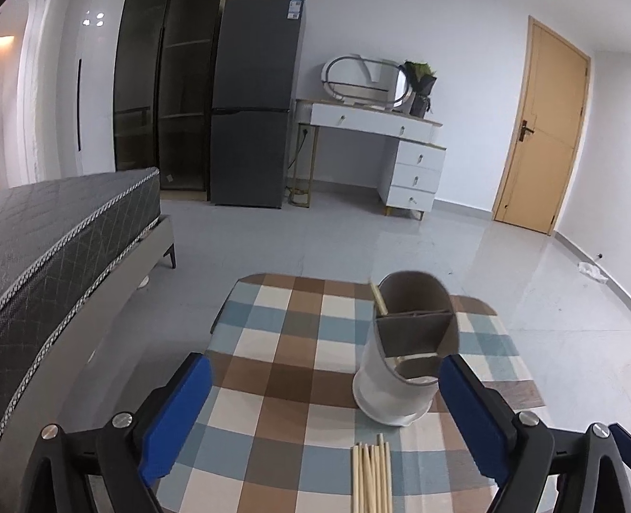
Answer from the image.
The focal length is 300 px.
### How much distance separates the camera from point [507, 72]? Measure in centimetres.
174.8

### Compare point [557, 189] with point [211, 302]: which one is closer to the camera?
point [211, 302]

### what depth is point [334, 415] at
Measure in centimetres.
35.0

### hey which is further back, point [540, 369] or point [180, 496]
point [540, 369]

